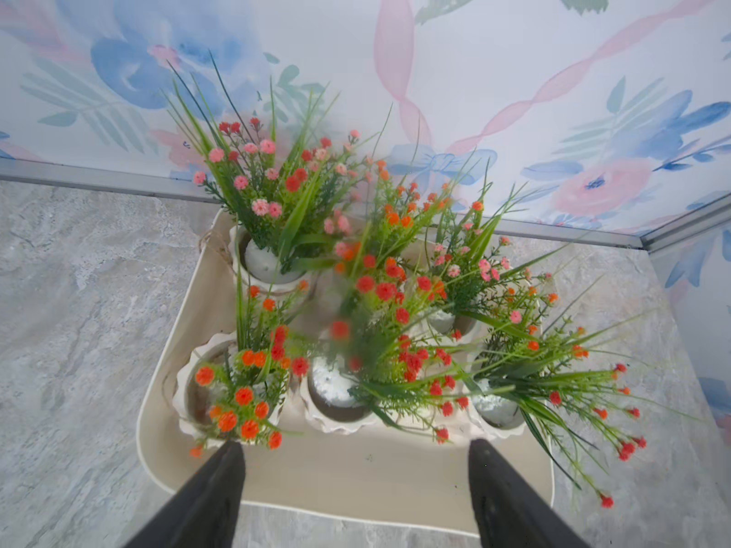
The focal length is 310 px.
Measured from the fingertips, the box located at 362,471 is 260mm away.
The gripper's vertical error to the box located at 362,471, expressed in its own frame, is 222mm down.
